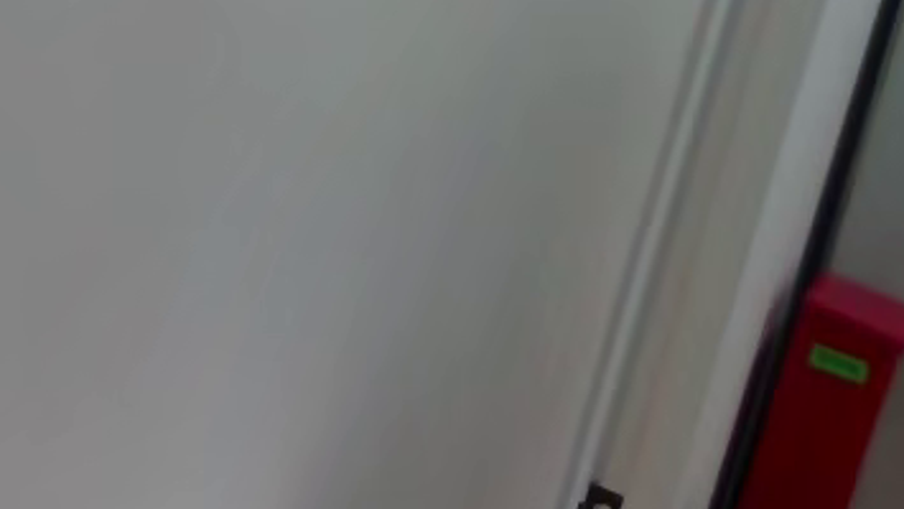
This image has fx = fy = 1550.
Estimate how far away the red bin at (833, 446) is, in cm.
231.8
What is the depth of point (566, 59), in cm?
93.8
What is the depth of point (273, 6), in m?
0.587
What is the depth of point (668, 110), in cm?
119.7
